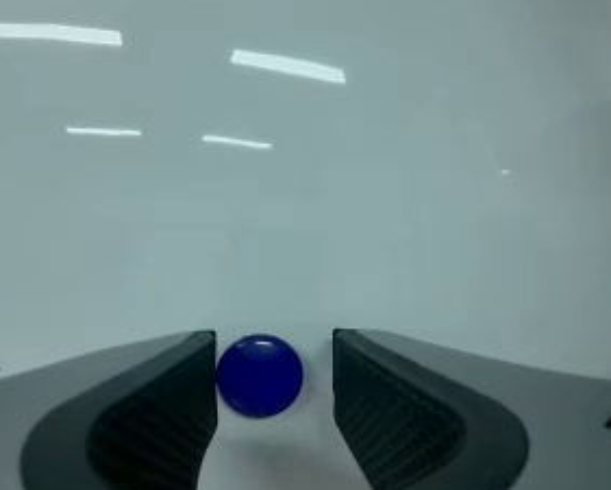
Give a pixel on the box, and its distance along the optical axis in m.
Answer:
I can't tell, because I don't see any box.
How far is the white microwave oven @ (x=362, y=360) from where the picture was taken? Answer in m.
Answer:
I can't find the white microwave oven in this picture.
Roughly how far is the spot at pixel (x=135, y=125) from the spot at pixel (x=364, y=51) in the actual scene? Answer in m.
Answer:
roughly 0.10 meters
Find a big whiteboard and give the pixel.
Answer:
(x=253, y=51)
